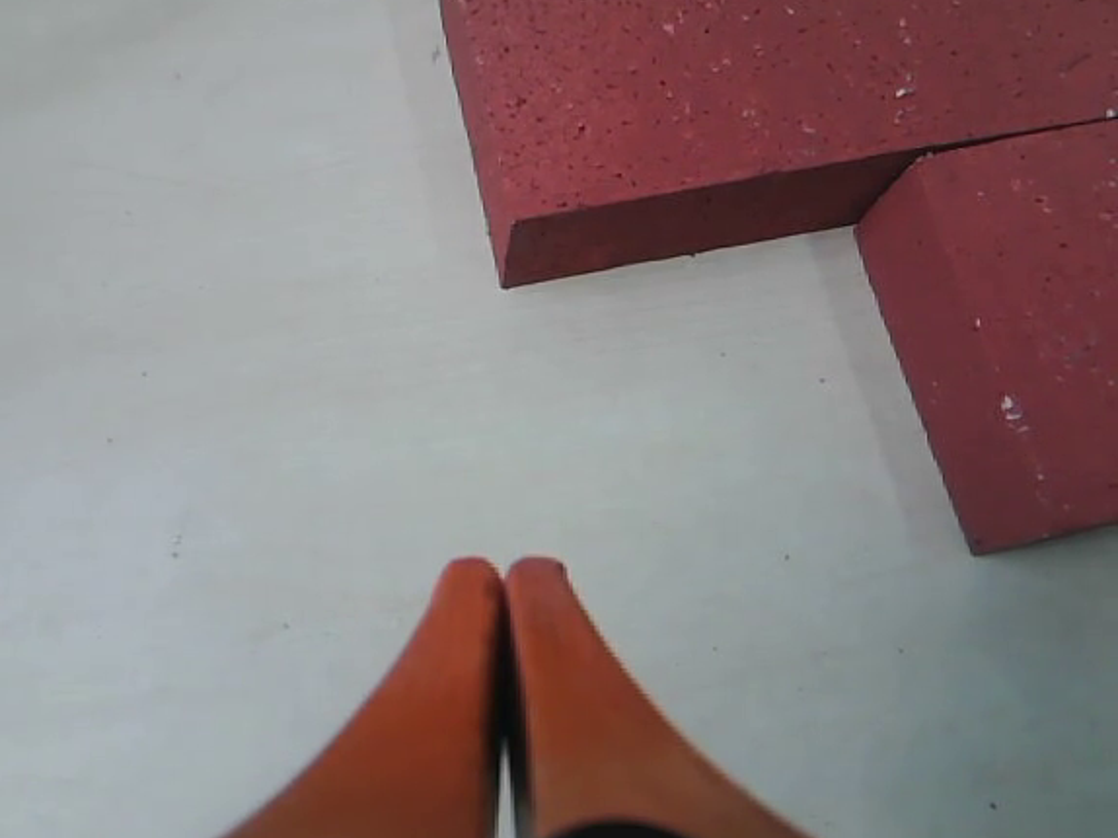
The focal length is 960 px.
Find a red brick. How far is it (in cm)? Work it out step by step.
Pixel: (990, 246)
Endpoints: (981, 146), (1052, 537)
Apparent span = sqrt((1052 - 981)**2 + (537 - 146)**2) = 397 px
True span ~ 12.3 cm
Depth = focal length * true span / apparent span = 960 * 12.3 / 397 = 29.7 cm
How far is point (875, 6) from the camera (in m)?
0.32
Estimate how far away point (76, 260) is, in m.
0.33
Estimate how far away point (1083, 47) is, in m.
0.32
